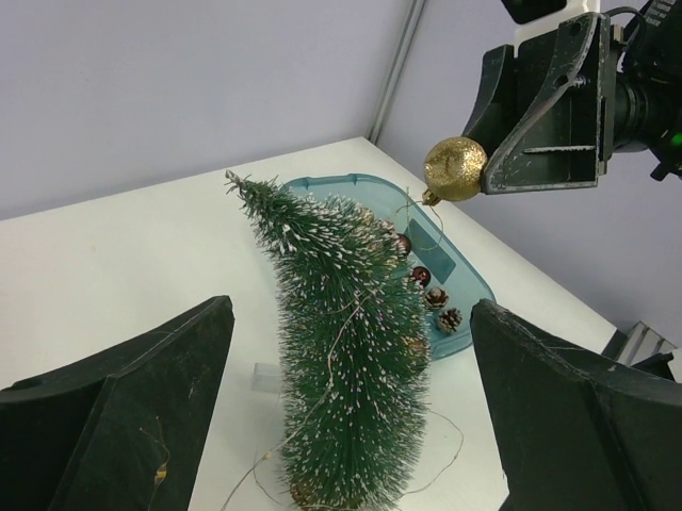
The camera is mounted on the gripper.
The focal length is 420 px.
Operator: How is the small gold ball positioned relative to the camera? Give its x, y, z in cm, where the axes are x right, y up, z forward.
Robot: (6.0, 5.2, 22.9)
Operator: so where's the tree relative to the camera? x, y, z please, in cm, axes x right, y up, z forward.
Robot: (0.4, -4.7, 22.1)
